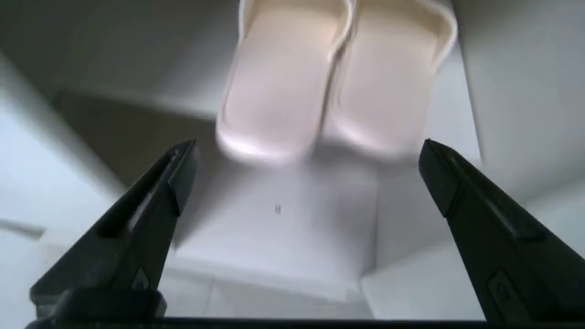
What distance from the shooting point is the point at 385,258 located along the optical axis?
0.34 metres

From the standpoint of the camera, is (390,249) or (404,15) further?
(390,249)

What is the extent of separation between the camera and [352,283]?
0.34m

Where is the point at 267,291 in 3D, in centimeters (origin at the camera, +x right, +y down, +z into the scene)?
(-2.5, 14.0, 32.6)

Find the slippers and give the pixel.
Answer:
[311,82]

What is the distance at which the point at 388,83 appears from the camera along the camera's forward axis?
0.705 feet

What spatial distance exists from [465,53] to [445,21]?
0.04 meters

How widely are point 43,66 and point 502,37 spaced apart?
35.6cm

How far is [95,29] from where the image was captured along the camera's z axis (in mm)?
260

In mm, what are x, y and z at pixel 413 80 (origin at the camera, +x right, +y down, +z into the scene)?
(92, -62, 220)

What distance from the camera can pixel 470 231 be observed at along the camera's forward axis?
0.324 feet

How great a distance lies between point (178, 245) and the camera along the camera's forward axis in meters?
0.34

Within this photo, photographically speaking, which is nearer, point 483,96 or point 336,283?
point 483,96

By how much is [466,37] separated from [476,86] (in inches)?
2.17

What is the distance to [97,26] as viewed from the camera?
261 mm

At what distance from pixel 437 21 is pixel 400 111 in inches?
3.40

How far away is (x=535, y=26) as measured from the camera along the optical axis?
0.637 feet
